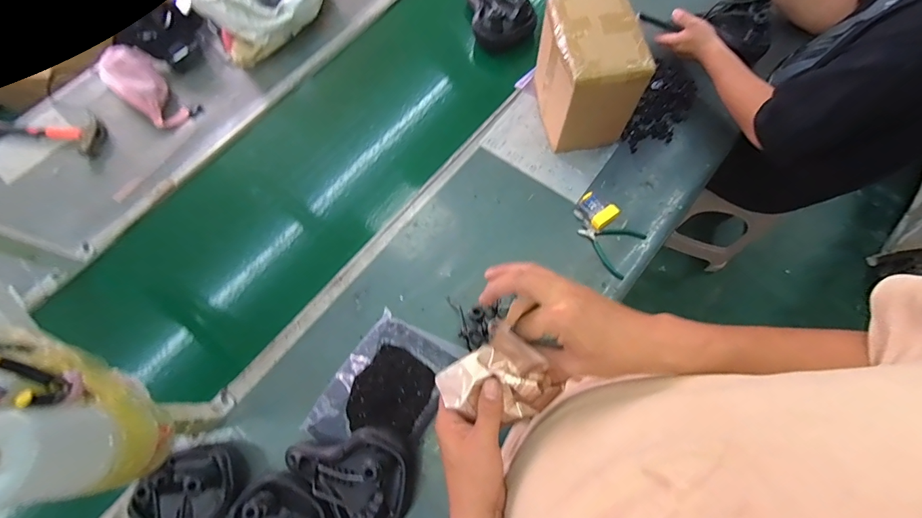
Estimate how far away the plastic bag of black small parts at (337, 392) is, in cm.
80.9
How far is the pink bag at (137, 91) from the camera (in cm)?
107.8
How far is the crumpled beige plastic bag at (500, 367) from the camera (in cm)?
40.4
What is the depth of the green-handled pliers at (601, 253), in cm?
91.2
